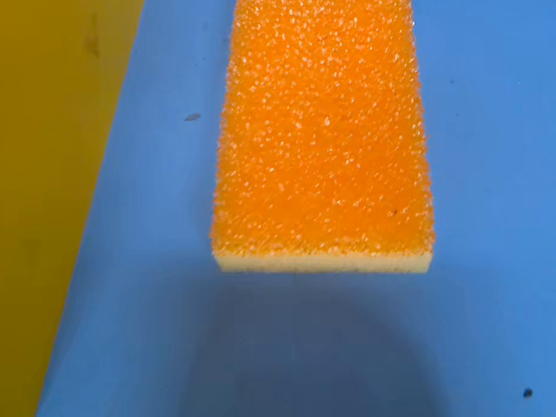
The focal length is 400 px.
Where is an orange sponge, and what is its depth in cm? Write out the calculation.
Position in the image: (325, 182)
Edge pixels: (222, 119), (422, 120)
Size in pixels = √((422 - 222)² + (120 - 119)²) = 200 px
Real size ≈ 6.8 cm
Depth = focal length × real size / size in pixels = 400 × 6.8 / 200 = 13.6 cm
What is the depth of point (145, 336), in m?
0.13
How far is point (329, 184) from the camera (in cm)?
12.8
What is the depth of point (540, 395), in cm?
11.9
